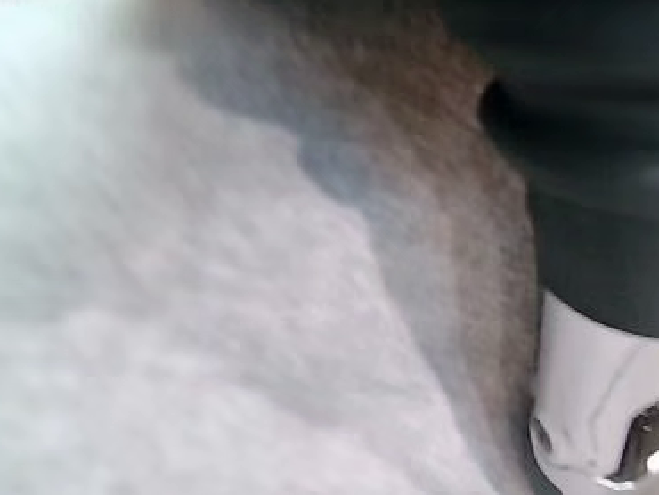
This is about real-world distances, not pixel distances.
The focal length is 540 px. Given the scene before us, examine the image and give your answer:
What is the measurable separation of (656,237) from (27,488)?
0.098m

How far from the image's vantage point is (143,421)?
0.093 metres

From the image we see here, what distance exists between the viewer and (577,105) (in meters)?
0.057

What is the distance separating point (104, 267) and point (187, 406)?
3.3 centimetres

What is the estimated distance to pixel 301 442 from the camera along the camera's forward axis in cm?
9.4

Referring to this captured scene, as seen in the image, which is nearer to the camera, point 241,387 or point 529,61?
point 529,61

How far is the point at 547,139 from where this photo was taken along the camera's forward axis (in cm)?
6.2

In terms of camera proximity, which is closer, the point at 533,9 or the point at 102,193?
the point at 533,9

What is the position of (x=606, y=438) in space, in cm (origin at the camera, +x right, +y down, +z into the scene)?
(4.4, 3.1, 8.0)

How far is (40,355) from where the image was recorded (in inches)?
4.01

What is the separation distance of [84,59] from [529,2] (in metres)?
0.077

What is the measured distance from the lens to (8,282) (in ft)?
0.351

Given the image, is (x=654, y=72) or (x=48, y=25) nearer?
(x=654, y=72)

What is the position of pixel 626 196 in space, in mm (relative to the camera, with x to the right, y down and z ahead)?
(36, -6, 61)

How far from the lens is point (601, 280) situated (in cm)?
7.0

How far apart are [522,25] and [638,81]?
0.015m

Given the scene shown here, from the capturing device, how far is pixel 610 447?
0.263 ft

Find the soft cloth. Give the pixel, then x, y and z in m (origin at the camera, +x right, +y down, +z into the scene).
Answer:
(111,344), at (-0.038, 0.017, 0.103)
